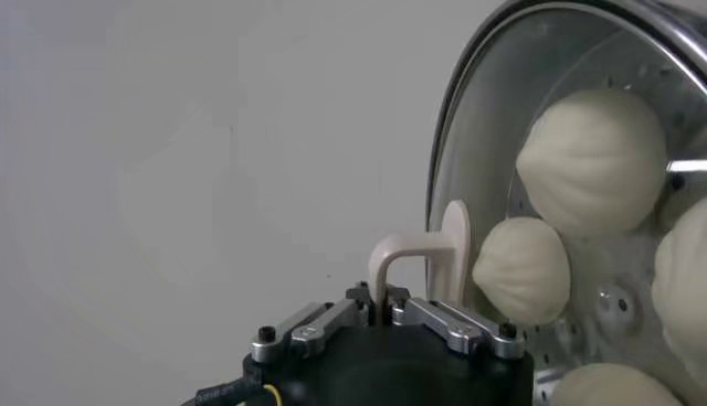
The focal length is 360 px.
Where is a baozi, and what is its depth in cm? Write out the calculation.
Location: (590, 163)
Endpoints: (582, 91), (600, 234)
Size in the image = sqrt((600 - 582)**2 + (234 - 91)**2) = 144 px
Physical size ~ 7.8 cm
Depth = focal length * physical size / size in the image = 360 * 7.8 / 144 = 19.5 cm
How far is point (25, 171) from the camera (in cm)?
52.5
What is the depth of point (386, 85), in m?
0.532
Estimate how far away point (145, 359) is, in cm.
55.1
